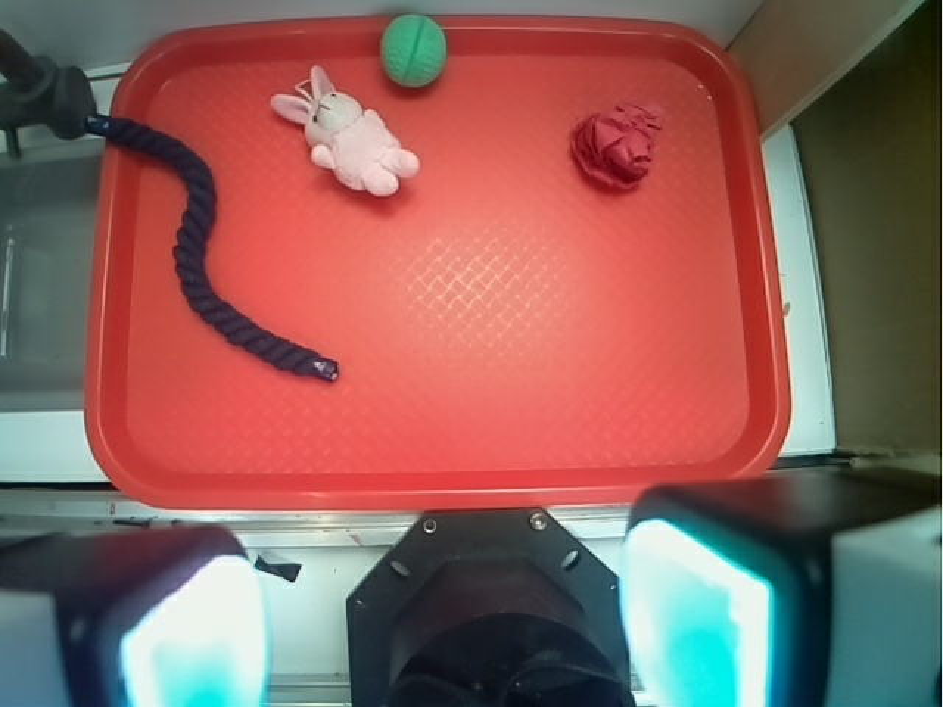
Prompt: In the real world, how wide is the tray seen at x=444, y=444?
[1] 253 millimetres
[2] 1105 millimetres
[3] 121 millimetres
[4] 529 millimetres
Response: 1

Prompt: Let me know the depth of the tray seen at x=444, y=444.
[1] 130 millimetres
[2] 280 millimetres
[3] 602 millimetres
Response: 2

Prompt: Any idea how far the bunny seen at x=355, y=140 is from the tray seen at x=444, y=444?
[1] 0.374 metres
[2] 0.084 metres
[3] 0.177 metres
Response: 3

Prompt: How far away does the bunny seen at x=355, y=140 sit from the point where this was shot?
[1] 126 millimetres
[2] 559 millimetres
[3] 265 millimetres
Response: 3

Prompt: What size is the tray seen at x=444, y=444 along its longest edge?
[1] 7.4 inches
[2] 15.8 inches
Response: 2

